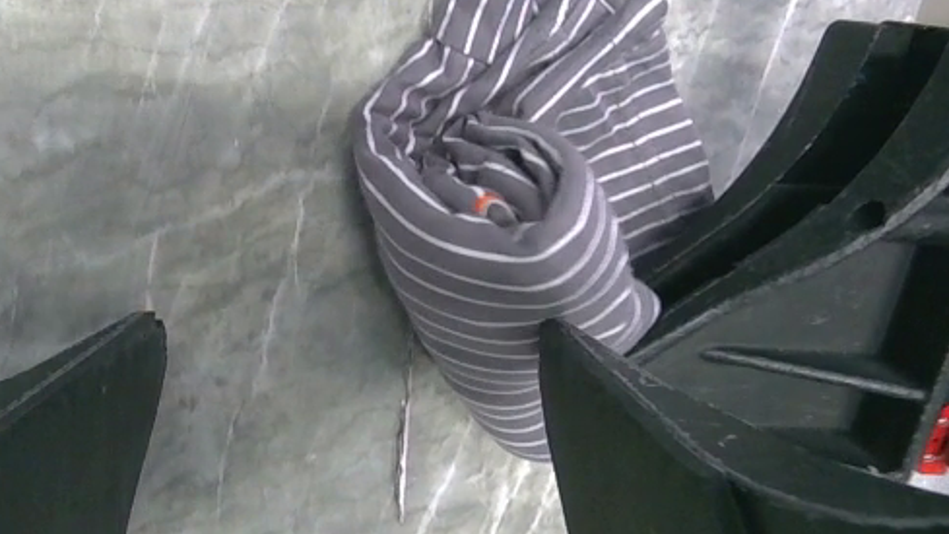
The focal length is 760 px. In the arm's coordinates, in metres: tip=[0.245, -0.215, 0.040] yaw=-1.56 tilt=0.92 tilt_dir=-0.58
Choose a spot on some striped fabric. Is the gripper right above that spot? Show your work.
Striped fabric: pixel (526, 146)
Where the gripper would land: (277, 304)
Error right in the picture ~ 0.043 m
Error up in the picture ~ 0.037 m
Picture right, in the arm's axes = (cos(yaw), sin(yaw)) = (cos(-1.56), sin(-1.56)) = (0.011, -1.000)
Picture up, in the arm's axes = (-sin(yaw), cos(yaw)) = (1.000, 0.011)
Move = error right * picture right + error up * picture up = 0.043 * (0.011, -1.000) + 0.037 * (1.000, 0.011) = (0.037, -0.043) m
New position = tip + move = (0.245, -0.215) + (0.037, -0.043) = (0.282, -0.258) m
Length of the move = sqrt(0.037**2 + (-0.043)**2) = 0.057 m
Lined up (within 0.02 m)? 0.057 >= 0.02, so no
